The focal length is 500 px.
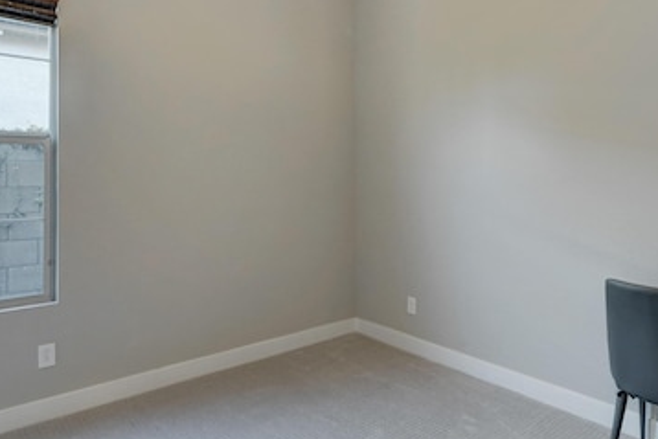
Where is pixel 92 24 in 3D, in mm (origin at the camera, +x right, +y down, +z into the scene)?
(-1249, -1053, 2750)

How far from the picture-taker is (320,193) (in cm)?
379

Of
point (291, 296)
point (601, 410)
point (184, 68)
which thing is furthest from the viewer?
point (291, 296)

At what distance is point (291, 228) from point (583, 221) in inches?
76.8

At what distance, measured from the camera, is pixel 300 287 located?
3738 mm

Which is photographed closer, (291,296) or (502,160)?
(502,160)

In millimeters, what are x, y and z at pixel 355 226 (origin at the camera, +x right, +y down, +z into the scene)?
(228, 45, 3993)

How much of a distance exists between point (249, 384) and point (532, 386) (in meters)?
1.64

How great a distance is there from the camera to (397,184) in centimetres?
360

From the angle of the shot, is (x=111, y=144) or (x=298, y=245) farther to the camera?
(x=298, y=245)

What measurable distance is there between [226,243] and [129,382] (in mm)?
946

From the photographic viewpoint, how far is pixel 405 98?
137 inches

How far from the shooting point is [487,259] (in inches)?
119

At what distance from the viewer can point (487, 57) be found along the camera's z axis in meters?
2.91

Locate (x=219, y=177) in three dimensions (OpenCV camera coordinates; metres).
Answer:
(-0.68, -0.28, 3.29)

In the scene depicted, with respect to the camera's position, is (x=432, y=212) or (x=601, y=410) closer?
(x=601, y=410)

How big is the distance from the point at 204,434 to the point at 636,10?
9.59 ft

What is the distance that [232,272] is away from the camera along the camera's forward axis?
3402 millimetres

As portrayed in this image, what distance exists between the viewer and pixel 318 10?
3.62 metres

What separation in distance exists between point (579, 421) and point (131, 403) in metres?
2.39

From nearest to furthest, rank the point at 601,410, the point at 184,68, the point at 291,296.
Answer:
1. the point at 601,410
2. the point at 184,68
3. the point at 291,296

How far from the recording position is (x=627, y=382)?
200 centimetres

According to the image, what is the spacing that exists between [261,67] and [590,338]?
2.59 meters
